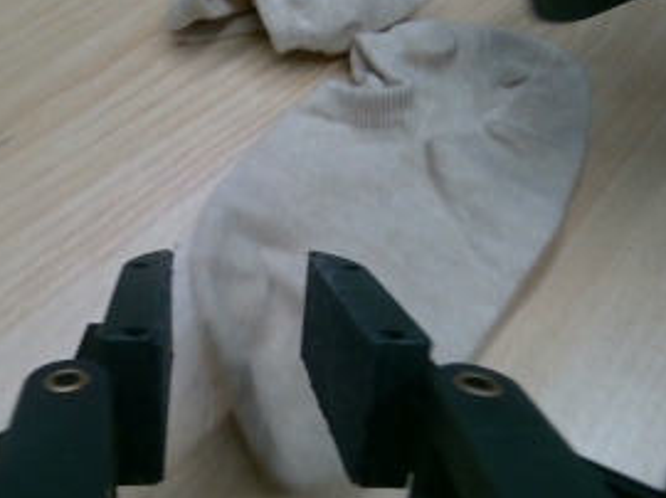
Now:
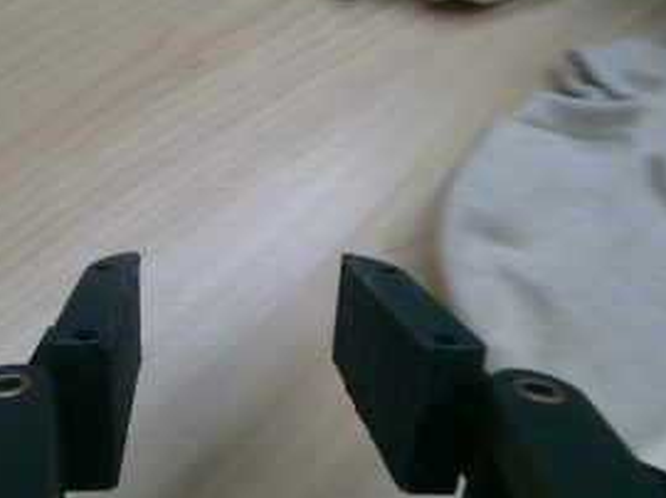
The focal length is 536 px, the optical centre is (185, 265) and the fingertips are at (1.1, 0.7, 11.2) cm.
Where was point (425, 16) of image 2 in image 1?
[272, 69]
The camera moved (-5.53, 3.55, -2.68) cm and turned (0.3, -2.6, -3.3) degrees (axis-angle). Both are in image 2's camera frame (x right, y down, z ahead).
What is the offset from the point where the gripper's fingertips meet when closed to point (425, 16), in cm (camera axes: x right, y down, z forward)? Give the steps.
Same point in image 1: (272, 69)
Lens distortion: small
Corrected for the turn = (272, 69) rotated by (-0.3, 2.6, 3.3) degrees = (308, 77)
Disparity in x = 308 - 425 = -117 px
Pixels from centre = 308 - 185 = 123 px
Depth = (focal length * move right - pixels from centre * move ahead) / disparity = (536 * (-5.53) - 123 * (-2.68)) / (-117) = (-2964.08 - (-329.64)) / (-117) = -2634.44 / (-117) = 22.5 cm
Right of the camera ≈ 10.2 cm
Down from the camera ≈ -10.6 cm
From the fingertips = (right, down, depth) - fingertips = (10.2, -10.6, 22.5) - (1.1, 0.7, 11.2) = (9.1, -11.3, 11.3) cm
Between the fingers? no
